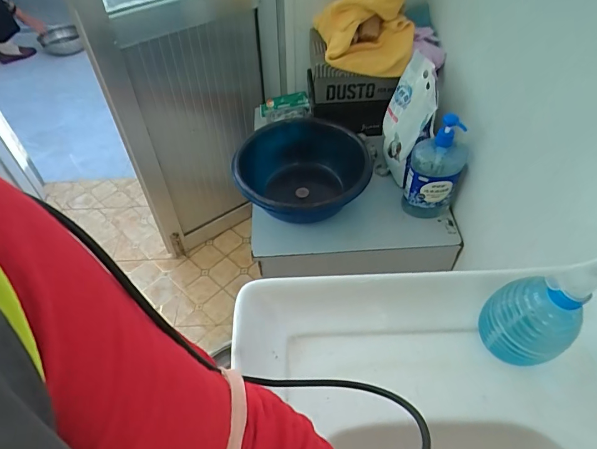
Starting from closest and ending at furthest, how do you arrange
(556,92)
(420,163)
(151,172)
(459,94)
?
(556,92), (420,163), (459,94), (151,172)

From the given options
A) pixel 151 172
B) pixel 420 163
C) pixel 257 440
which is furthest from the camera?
pixel 151 172

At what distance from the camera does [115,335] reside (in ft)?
0.564

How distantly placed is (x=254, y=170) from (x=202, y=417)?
0.978 m

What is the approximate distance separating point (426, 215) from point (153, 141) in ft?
2.737

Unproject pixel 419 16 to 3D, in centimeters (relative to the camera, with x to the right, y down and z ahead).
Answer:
(35.3, -60.6, 117.8)

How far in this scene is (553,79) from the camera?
659 millimetres

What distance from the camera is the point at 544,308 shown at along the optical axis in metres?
0.385

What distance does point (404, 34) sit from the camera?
1126mm

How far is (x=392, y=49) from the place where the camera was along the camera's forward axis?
1135 mm

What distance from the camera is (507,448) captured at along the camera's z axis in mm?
413

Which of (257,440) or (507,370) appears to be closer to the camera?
(257,440)

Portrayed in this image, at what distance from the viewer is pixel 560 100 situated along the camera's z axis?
650mm

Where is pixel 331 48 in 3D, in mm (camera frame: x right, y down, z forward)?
(93, -497, 1143)

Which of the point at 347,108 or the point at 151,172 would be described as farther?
the point at 151,172

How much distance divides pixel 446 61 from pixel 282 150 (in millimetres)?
507

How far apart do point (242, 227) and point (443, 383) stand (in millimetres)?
1369

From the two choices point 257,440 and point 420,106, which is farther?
point 420,106

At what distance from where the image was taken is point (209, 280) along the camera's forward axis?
5.061ft

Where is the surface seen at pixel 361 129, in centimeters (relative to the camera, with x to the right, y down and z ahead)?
(19.7, -29.5, 126.2)

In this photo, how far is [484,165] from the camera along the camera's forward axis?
919 millimetres

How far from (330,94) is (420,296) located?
0.837 m

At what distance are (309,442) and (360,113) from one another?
1.075 meters
